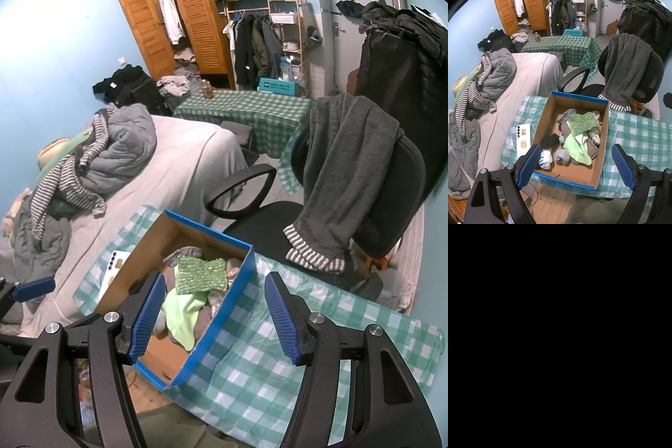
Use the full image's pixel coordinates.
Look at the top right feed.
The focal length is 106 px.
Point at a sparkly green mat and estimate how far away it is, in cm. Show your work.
Position in the image: (582, 123)
Opposite edges: (569, 127), (593, 116)
Size in the image = sqrt((593 - 569)**2 + (127 - 116)**2) = 26 px
Real size ~ 10.2 cm
Depth = focal length * real size / size in the image = 106 * 10.2 / 26 = 41.6 cm
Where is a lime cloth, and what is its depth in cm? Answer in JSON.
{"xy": [578, 146], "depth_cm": 36.9}
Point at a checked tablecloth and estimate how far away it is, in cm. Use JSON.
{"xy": [645, 137], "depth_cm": 41.3}
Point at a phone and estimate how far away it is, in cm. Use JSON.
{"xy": [523, 137], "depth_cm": 42.8}
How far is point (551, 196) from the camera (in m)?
0.87
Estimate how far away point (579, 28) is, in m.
1.44
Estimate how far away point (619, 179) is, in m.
0.35
